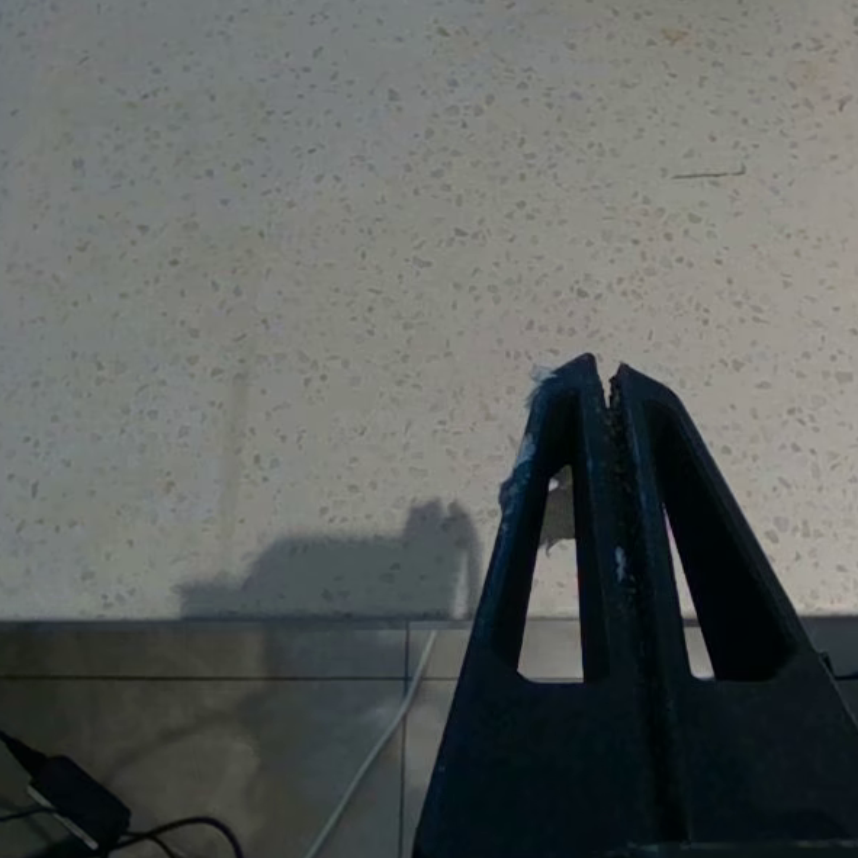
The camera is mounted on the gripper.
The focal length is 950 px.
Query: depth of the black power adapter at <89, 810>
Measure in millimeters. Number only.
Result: 1056
